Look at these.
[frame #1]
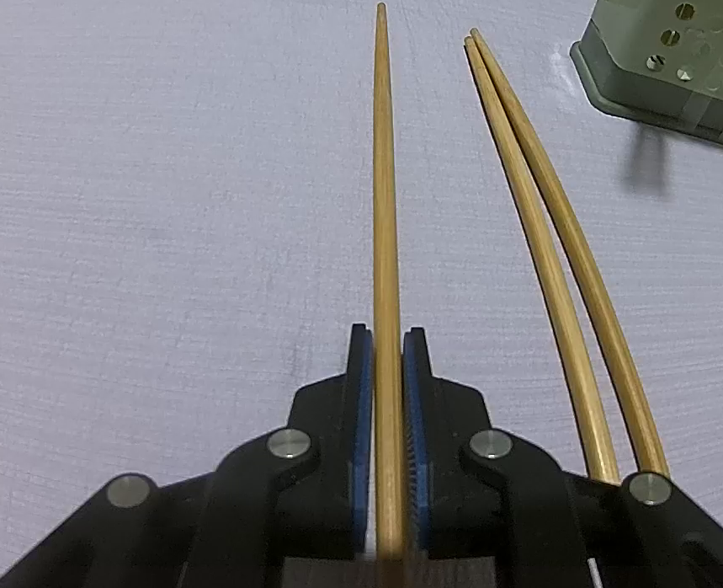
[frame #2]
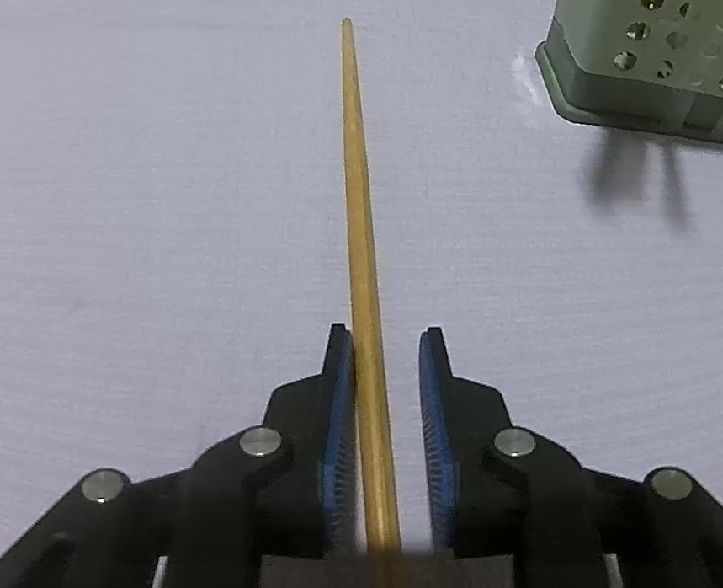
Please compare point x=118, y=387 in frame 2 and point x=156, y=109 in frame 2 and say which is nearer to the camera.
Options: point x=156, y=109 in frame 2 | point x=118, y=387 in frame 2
point x=118, y=387 in frame 2
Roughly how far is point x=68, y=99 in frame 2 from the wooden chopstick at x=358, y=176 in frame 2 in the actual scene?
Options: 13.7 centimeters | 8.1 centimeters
13.7 centimeters
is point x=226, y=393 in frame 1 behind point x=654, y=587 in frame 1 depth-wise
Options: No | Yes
Yes
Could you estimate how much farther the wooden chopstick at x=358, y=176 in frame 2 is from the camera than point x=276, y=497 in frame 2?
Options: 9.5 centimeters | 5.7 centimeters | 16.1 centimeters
9.5 centimeters
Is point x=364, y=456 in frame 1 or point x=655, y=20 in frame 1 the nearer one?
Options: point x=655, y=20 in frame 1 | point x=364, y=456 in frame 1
point x=364, y=456 in frame 1
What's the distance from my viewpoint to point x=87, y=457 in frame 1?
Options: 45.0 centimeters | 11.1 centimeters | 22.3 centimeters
11.1 centimeters
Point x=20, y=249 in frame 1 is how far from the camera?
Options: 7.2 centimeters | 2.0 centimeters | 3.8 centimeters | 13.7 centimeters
13.7 centimeters
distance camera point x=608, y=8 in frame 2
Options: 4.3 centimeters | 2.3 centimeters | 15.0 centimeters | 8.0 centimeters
15.0 centimeters
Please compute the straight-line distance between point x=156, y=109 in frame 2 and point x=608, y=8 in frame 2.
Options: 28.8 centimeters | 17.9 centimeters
17.9 centimeters
